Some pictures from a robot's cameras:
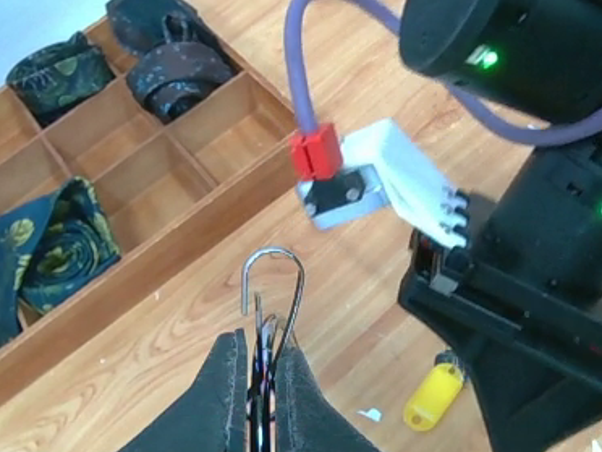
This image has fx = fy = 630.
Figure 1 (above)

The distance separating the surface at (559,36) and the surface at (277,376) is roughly 140 mm.
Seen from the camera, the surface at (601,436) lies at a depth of 374 mm.
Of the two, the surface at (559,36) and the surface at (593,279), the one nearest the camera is the surface at (559,36).
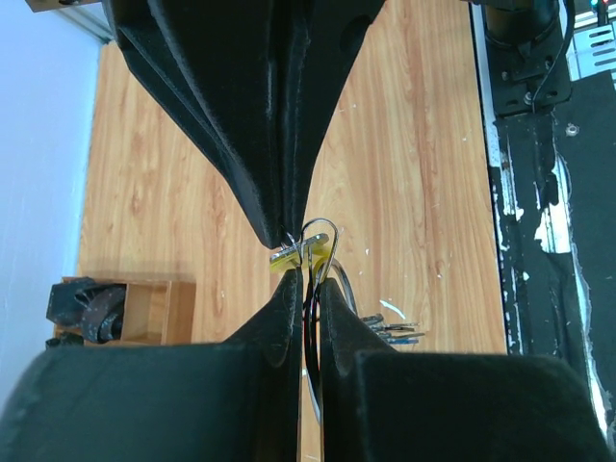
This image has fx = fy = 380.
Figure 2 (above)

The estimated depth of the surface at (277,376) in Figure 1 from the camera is 114 mm.
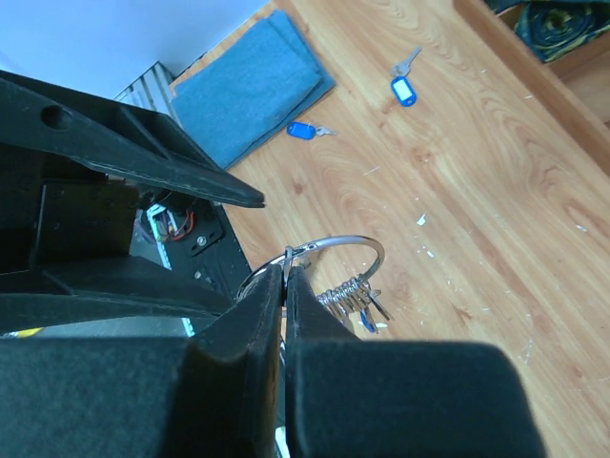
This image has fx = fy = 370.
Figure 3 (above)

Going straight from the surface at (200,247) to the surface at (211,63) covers 325 mm.
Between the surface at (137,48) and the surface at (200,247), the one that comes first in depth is the surface at (200,247).
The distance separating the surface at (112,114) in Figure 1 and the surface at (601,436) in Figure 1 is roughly 461 mm.
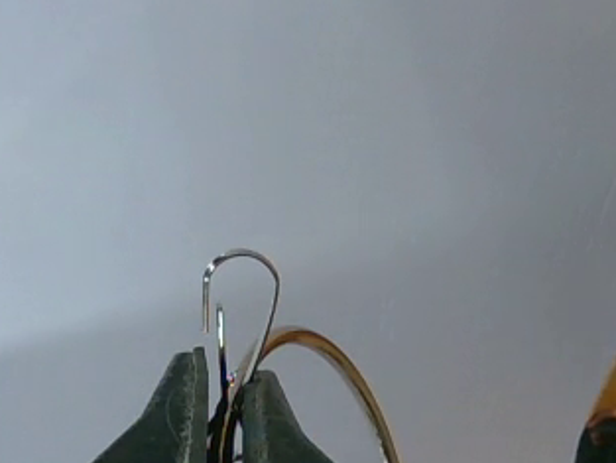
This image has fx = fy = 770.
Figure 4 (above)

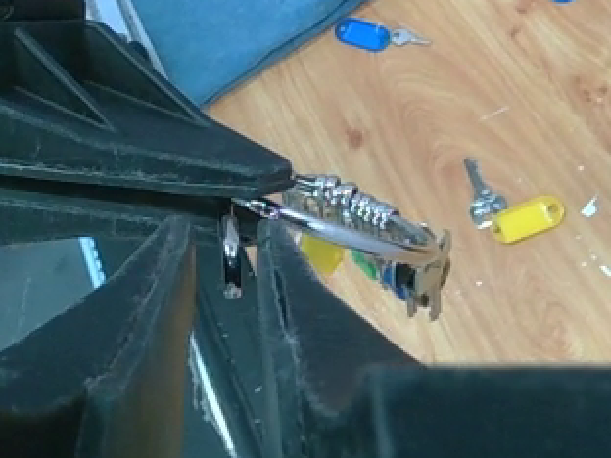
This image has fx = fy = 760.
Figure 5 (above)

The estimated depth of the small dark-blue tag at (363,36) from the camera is 604 mm.
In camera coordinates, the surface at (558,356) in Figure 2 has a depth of 341 mm.
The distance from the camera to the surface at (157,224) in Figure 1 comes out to 522 mm.
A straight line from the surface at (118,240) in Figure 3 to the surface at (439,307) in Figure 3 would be 343 mm long.
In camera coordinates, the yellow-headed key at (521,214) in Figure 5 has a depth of 522 mm.
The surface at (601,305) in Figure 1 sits 252 mm from the camera.
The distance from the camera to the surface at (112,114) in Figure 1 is 573 mm.
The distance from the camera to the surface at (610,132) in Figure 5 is 520 mm.
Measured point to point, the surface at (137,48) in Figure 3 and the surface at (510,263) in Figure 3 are 708 mm apart.
